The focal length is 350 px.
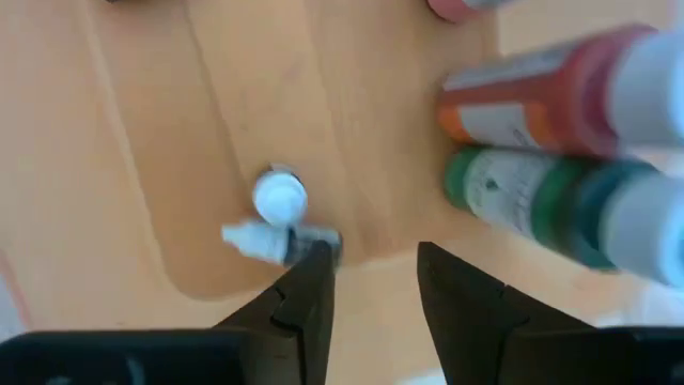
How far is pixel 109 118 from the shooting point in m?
0.134

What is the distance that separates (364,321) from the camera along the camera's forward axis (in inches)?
7.07

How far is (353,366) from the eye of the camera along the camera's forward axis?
183 millimetres

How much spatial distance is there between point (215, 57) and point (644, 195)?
0.148m

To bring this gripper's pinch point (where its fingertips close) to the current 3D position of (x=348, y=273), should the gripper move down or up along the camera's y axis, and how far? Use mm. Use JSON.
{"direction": "down", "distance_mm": 20}

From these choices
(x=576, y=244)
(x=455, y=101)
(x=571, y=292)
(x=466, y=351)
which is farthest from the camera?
(x=571, y=292)

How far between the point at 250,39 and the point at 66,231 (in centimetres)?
10.7

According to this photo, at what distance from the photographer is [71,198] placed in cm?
13.7

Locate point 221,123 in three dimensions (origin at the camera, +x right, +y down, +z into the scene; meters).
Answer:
(-0.051, -0.030, 0.144)

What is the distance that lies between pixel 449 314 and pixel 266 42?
4.83 inches

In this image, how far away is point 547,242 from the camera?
110mm

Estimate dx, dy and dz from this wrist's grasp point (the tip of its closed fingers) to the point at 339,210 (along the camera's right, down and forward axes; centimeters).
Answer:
(-1.3, -1.1, 5.5)

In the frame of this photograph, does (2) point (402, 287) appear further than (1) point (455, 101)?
Yes

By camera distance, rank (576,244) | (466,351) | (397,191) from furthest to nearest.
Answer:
1. (397,191)
2. (576,244)
3. (466,351)

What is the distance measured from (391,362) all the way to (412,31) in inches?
6.59

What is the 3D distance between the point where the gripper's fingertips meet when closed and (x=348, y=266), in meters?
0.064

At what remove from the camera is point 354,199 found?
16.4 centimetres

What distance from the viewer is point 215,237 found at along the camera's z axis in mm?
153

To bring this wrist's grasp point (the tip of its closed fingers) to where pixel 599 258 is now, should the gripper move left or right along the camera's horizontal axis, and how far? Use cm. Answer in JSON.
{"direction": "right", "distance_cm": 6.0}

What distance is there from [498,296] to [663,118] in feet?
0.173

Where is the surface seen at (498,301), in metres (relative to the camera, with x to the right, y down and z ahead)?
(0.030, 0.021, 0.067)

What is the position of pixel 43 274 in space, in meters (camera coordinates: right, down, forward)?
(-0.122, 0.032, 0.140)

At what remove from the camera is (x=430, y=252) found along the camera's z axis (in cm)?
9.7

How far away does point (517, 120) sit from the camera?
0.110 m

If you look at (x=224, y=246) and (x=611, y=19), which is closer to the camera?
(x=224, y=246)

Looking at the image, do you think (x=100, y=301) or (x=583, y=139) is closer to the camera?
(x=583, y=139)
